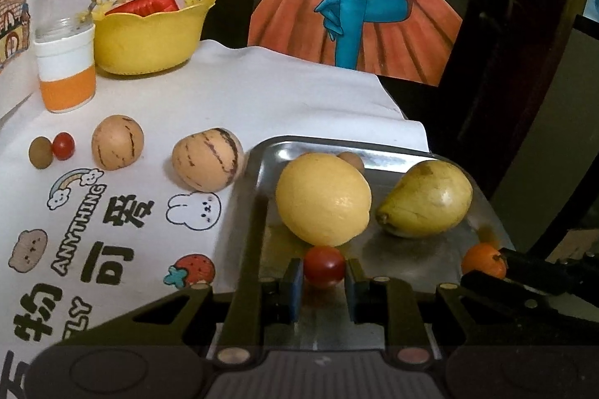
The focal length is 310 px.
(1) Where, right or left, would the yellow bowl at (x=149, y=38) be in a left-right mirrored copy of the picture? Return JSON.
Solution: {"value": "right"}
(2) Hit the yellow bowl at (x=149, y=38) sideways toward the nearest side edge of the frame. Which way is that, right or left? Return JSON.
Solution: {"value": "left"}
